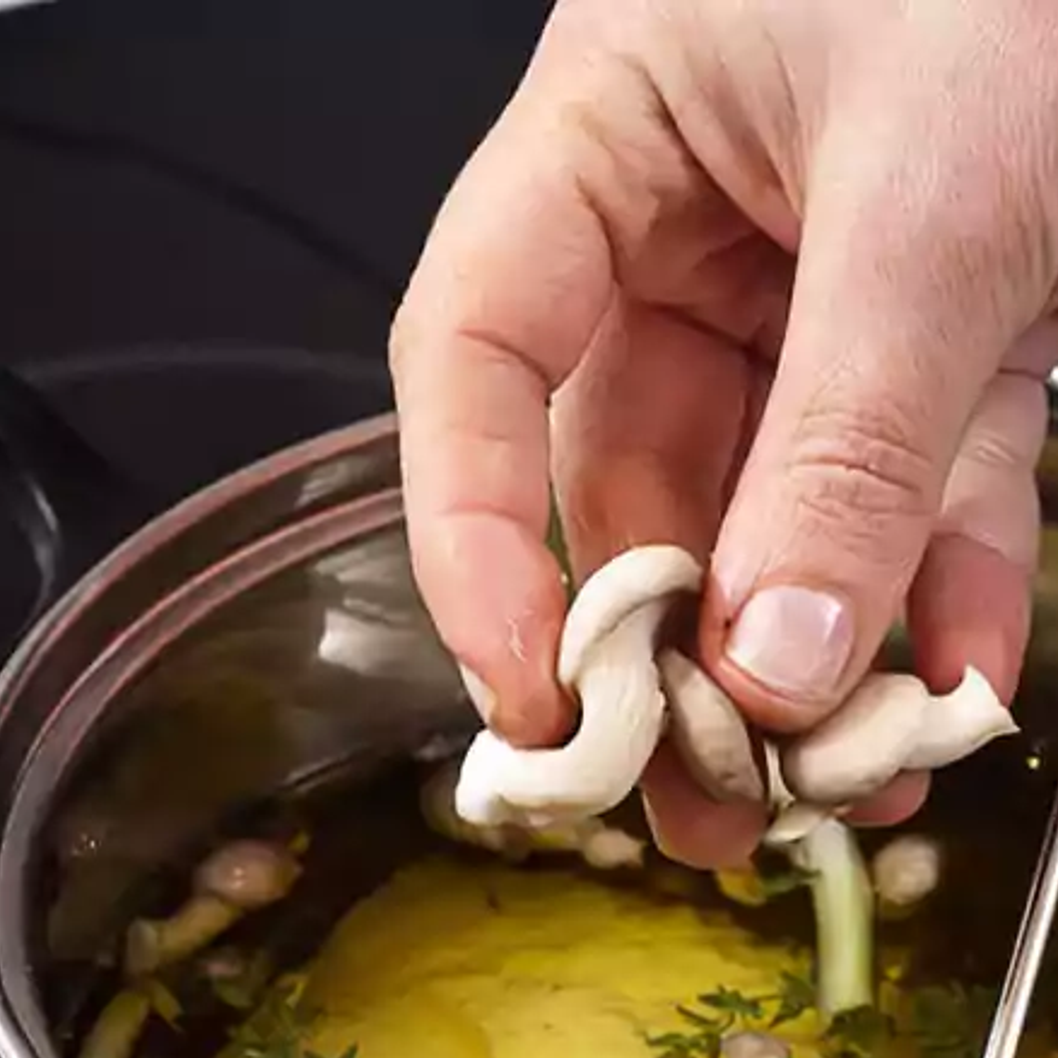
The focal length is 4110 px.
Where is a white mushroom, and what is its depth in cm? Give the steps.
Location: (598, 700)
Edges: (519, 825), (680, 550)
Span in the image = sqrt((680 - 519)^2 + (825 - 550)^2) = 319 px
Real span: about 4.1 cm
Distance from the camera = focal length * real span / span in the image = 4110 * 4.1 / 319 = 52.8 cm
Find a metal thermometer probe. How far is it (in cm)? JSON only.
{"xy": [1051, 878], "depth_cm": 56.2}
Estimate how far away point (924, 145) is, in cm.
56.0
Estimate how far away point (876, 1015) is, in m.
0.598
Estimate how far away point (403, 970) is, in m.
0.613
